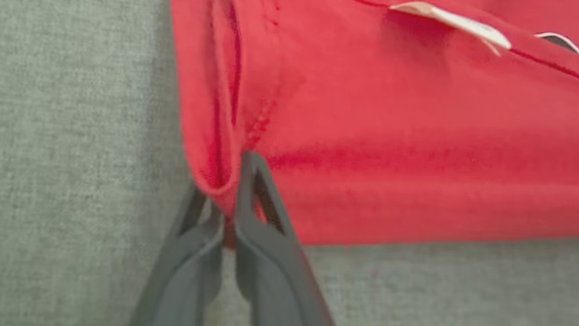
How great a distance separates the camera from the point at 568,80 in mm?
183

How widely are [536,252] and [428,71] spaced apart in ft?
0.206

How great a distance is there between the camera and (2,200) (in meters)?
0.096

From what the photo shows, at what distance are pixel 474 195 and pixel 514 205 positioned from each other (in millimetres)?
13

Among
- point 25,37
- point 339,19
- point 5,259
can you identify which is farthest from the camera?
point 339,19

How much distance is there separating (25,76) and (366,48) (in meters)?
0.104

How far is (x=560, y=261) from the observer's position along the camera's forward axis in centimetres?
14.9

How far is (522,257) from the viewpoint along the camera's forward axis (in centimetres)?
14.4

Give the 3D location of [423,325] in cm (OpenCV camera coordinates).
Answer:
(3.2, 4.0, 12.2)

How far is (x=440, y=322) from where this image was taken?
0.409ft

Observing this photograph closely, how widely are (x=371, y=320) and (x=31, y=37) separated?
0.378 ft

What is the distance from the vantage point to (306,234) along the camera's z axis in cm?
12.2

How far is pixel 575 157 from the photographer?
161 millimetres

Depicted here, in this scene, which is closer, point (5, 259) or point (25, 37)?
point (5, 259)

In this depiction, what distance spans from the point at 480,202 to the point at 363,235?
0.126 ft

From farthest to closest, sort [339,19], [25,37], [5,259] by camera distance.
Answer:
[339,19], [25,37], [5,259]

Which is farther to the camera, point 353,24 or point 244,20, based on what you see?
point 353,24

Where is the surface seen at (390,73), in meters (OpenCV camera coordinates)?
(0.032, -0.029, 0.150)

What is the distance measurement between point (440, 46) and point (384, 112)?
1.71 inches

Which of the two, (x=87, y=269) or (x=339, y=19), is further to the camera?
(x=339, y=19)

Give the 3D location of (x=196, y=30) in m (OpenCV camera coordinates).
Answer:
(-0.028, -0.040, 0.132)

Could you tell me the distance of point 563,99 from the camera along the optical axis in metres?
0.174

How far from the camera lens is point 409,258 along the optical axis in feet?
0.425
